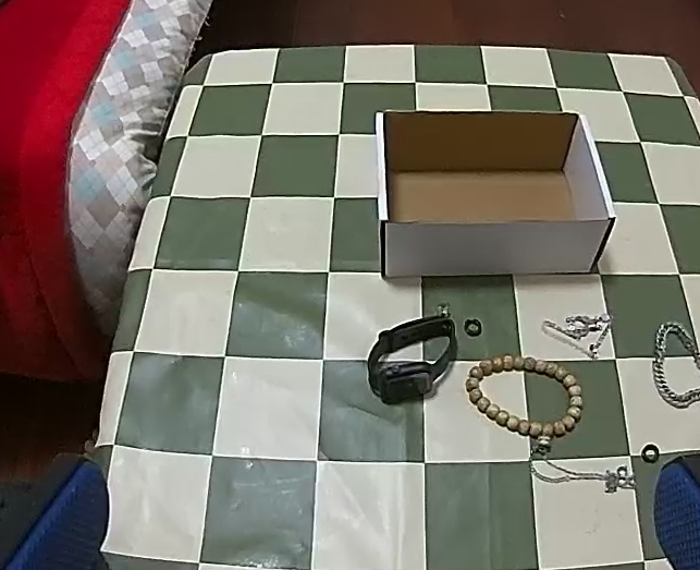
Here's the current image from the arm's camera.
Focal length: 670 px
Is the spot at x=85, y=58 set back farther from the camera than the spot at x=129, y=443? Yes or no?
Yes.

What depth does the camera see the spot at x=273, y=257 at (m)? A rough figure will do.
0.55 m.

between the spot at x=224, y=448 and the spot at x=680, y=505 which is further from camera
The spot at x=224, y=448.

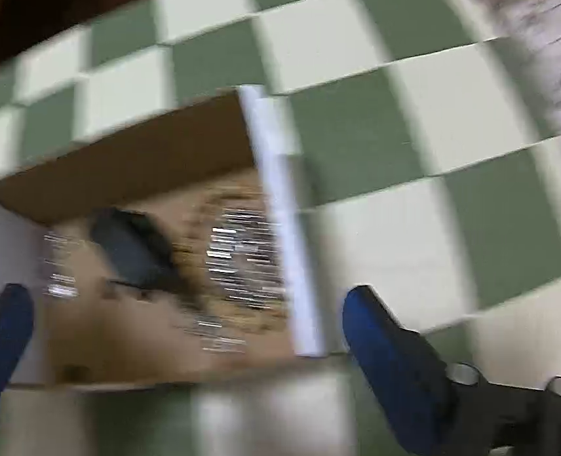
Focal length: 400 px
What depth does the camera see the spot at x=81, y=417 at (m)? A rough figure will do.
0.21 m.

